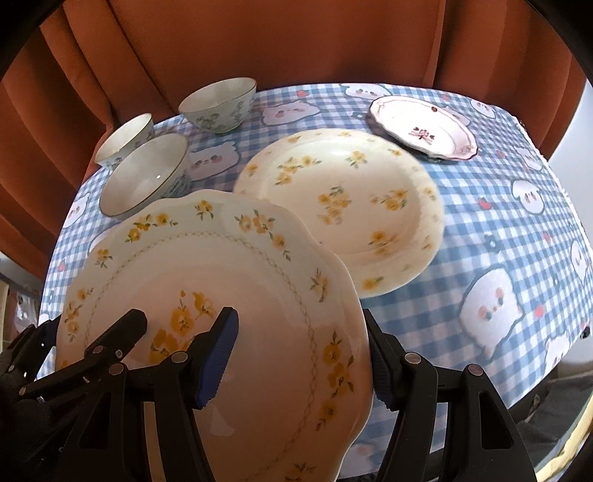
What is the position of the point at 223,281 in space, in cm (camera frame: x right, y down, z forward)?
(-4.3, 1.6, 13.4)

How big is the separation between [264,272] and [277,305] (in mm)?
21

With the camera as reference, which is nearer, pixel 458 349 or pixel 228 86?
pixel 458 349

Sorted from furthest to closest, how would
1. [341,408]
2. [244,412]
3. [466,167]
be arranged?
[466,167]
[244,412]
[341,408]

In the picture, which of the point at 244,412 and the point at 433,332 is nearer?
the point at 244,412

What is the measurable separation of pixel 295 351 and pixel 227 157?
0.28 meters

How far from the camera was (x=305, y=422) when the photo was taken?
8.8 cm

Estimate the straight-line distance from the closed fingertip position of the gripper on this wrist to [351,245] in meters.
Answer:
0.10

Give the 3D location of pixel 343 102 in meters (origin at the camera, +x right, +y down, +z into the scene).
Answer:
(0.092, -0.284, 0.350)

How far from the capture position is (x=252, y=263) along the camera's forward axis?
0.13 m

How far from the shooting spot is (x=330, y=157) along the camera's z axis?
251 millimetres

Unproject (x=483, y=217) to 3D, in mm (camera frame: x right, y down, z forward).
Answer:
(246, -48, 217)

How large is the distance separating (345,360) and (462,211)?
0.25m

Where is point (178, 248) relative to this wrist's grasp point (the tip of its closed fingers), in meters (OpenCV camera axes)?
(-0.080, -0.041, 0.012)

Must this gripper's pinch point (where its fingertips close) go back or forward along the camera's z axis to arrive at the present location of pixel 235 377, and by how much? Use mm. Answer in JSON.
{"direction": "back", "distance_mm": 19}

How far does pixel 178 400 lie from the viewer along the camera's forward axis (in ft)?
0.17

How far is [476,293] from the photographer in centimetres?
17.9

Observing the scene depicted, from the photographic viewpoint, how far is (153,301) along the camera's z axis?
0.13 meters

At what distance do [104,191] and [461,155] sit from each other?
0.46 m

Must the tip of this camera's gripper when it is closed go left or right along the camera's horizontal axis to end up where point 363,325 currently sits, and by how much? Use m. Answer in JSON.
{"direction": "right", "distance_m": 0.028}

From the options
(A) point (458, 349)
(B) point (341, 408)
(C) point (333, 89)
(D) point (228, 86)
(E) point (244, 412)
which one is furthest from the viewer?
(C) point (333, 89)

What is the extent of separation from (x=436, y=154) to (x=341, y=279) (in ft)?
0.81

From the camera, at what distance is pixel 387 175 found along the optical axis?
0.23m

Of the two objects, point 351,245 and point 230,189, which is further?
point 230,189

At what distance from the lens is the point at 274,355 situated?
4.39 inches

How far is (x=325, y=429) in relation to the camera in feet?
0.26

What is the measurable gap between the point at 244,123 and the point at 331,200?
23.1 centimetres
